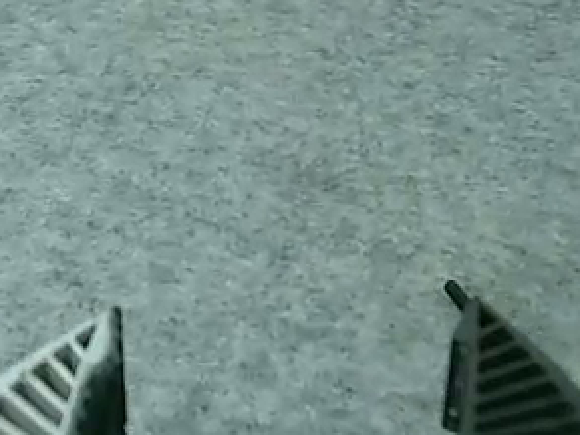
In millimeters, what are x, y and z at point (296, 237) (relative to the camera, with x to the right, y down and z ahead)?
(2, 6, 286)

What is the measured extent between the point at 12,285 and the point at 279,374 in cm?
8.4

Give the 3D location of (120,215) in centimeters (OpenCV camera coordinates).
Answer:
(-5.5, -0.1, 28.6)

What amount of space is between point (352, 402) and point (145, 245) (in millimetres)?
81

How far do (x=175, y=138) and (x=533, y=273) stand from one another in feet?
0.417

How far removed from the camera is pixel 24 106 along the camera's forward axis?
12.57 inches

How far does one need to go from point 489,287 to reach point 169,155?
11.4cm

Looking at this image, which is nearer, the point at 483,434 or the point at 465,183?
the point at 483,434

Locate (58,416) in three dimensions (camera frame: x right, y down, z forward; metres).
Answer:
(-0.027, 0.023, 0.103)

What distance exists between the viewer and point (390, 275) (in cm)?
27.9

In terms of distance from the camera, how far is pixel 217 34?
1.180 ft

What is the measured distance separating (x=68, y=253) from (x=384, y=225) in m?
0.101

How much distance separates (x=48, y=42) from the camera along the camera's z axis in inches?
13.66

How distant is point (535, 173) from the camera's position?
0.316 m

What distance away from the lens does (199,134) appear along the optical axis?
31.7cm

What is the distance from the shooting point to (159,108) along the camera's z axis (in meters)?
0.324

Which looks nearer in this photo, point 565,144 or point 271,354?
point 271,354

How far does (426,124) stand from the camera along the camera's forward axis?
0.330m

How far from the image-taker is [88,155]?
304mm

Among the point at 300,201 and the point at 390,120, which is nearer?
the point at 300,201

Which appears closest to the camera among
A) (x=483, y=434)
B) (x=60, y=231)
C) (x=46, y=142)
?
(x=483, y=434)

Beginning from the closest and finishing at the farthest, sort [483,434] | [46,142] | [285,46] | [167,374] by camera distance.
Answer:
[483,434]
[167,374]
[46,142]
[285,46]

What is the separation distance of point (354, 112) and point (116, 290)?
119mm
